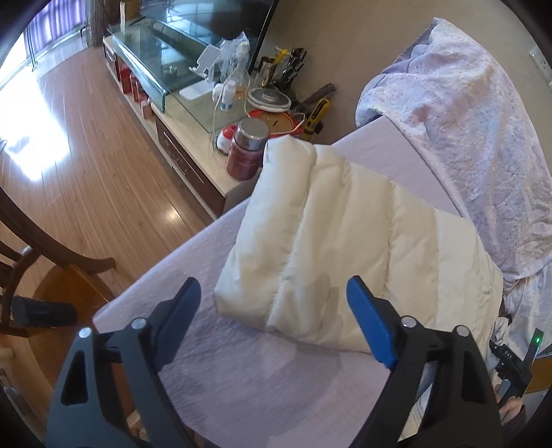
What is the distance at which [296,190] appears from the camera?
0.136m

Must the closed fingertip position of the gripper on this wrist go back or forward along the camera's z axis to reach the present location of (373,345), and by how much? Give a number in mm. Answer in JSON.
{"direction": "back", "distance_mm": 58}

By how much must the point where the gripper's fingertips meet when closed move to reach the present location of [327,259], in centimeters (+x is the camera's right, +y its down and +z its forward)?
(3.6, -1.2, 0.7)

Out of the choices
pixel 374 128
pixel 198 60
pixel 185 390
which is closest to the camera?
pixel 185 390

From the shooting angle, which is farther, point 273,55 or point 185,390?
point 273,55

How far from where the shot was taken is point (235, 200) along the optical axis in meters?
0.633

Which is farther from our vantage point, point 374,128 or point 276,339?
point 374,128

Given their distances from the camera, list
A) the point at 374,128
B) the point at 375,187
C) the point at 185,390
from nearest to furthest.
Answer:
the point at 185,390
the point at 375,187
the point at 374,128

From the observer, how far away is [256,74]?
565mm

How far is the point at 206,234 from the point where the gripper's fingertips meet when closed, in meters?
0.059

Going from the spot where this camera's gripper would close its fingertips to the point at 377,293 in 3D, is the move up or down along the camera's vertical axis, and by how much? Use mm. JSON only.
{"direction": "down", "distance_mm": 20}

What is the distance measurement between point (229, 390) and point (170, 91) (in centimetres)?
75.3

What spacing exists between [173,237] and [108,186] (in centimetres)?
47.2

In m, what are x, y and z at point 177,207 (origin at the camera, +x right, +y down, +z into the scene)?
(-0.441, -0.081, 0.887)

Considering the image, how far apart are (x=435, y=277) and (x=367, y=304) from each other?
165 millimetres

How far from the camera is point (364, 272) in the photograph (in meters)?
0.148

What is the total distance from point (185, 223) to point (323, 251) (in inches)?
33.52

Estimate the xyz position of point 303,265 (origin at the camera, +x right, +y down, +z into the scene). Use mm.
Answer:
(17, 25, 127)

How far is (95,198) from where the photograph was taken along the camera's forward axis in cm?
77.1

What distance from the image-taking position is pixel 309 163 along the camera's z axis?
0.486 ft

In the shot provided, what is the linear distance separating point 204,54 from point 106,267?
32.13 inches

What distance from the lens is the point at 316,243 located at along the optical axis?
13.6cm

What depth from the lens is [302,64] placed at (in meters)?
0.526

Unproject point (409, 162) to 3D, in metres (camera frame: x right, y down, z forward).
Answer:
(0.206, -0.096, 0.268)

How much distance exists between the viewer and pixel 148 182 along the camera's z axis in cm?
88.1

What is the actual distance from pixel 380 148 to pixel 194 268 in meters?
0.266
